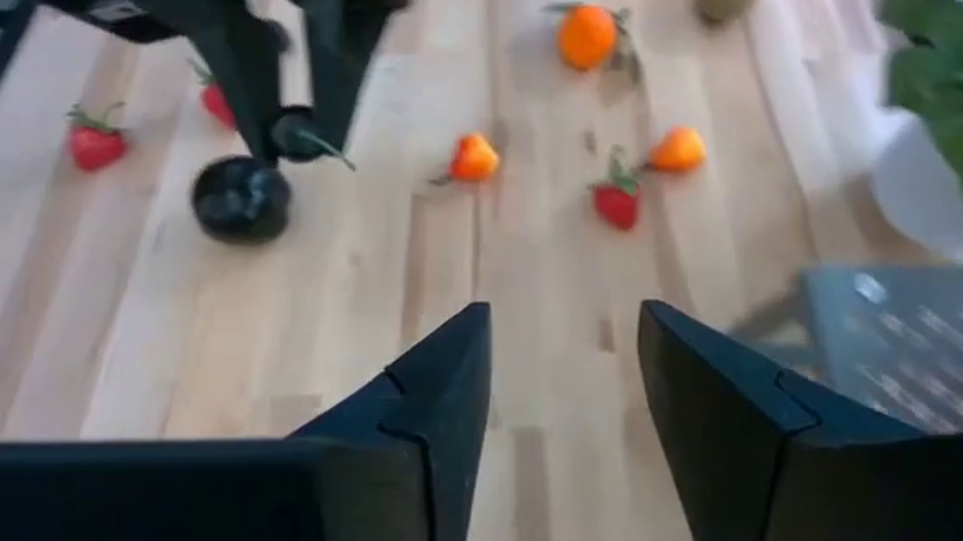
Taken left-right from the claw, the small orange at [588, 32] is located 36 mm right.
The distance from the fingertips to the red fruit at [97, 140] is 407 mm.
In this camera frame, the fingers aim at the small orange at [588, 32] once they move up.
